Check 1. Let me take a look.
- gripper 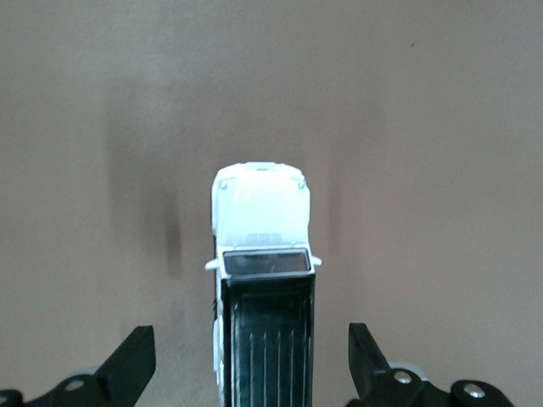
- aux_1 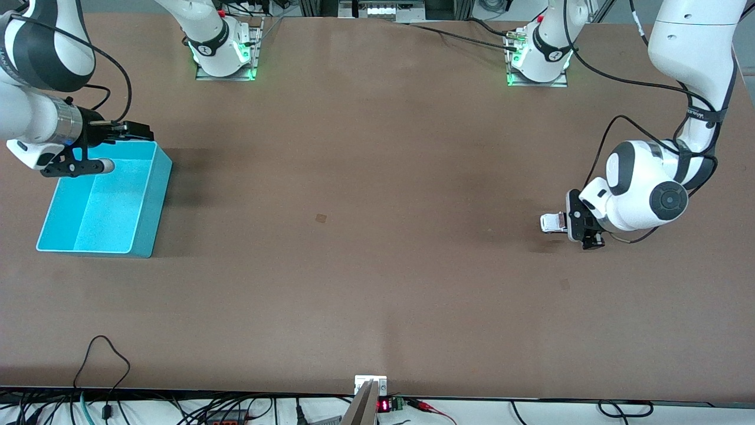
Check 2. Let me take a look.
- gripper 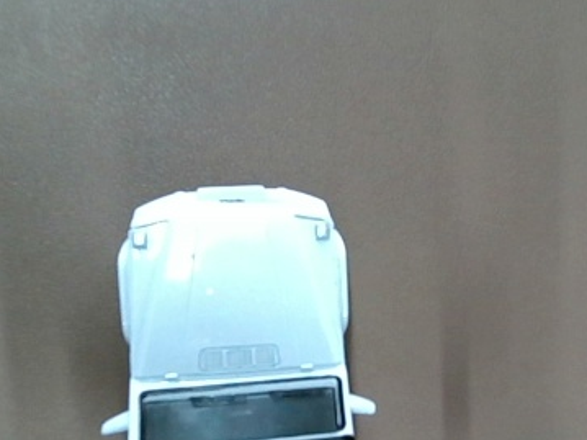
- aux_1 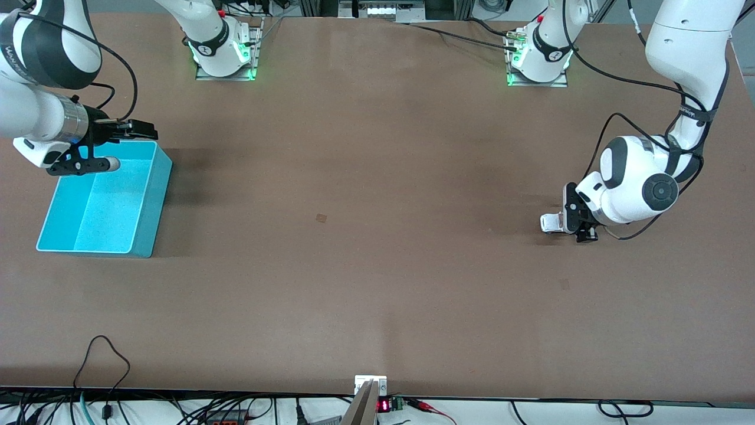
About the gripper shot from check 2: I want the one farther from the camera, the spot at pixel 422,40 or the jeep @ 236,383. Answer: Seen from the camera, of the spot at pixel 422,40 and the jeep @ 236,383 the further one is the spot at pixel 422,40.
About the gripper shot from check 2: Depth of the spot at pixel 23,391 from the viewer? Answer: The picture puts the spot at pixel 23,391 at a depth of 163 mm.
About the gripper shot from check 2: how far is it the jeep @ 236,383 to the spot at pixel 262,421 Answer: A straight line from the jeep @ 236,383 to the spot at pixel 262,421 would be 10 mm long.
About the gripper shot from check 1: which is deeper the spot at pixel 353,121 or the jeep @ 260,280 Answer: Of the spot at pixel 353,121 and the jeep @ 260,280, the one farther from the camera is the spot at pixel 353,121.
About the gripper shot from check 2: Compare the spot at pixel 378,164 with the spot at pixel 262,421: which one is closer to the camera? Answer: Of the spot at pixel 378,164 and the spot at pixel 262,421, the one in front from the camera's view is the spot at pixel 262,421.
